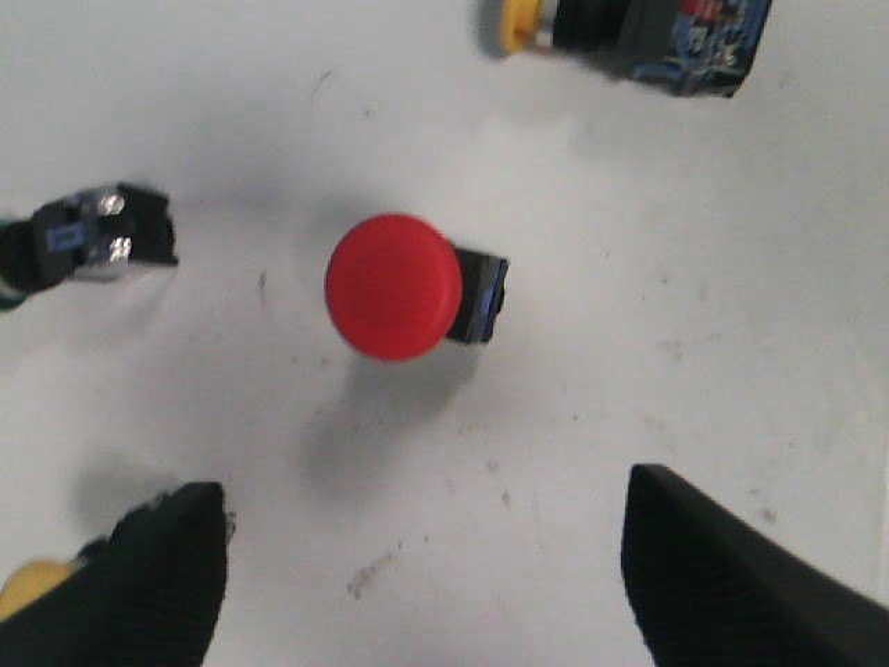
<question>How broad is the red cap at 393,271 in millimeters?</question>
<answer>Maybe 39 mm.</answer>
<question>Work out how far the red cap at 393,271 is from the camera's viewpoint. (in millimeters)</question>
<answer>Approximately 190 mm.</answer>
